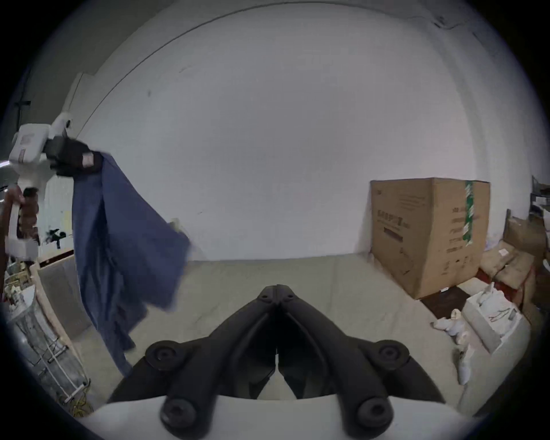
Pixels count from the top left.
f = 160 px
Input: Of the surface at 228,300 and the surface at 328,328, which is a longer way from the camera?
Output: surface at 228,300
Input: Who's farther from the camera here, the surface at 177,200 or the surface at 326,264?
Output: surface at 177,200
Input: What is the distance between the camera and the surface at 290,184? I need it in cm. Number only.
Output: 105.2
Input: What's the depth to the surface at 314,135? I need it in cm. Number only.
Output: 95.9
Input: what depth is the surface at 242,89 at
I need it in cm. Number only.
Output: 94.9
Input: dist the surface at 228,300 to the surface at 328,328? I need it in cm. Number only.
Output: 76.2
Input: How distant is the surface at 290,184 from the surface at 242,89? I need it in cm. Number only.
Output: 83.2
